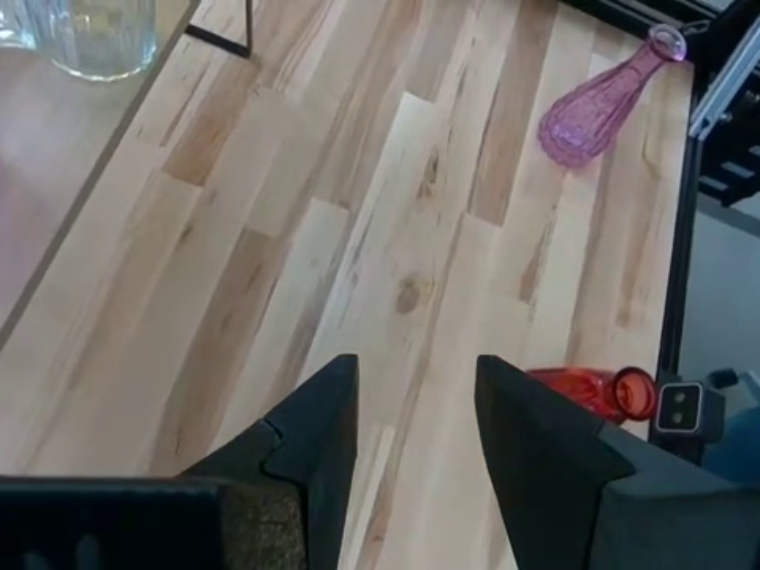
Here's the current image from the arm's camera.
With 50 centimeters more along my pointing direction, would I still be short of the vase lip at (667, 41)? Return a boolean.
False
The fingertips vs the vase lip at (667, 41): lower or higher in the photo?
Lower
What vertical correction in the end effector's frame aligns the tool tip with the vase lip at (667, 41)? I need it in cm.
10.2 centimeters up
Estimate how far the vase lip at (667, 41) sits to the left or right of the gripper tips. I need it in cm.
21.6 centimeters right
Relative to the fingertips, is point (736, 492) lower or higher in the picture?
Lower
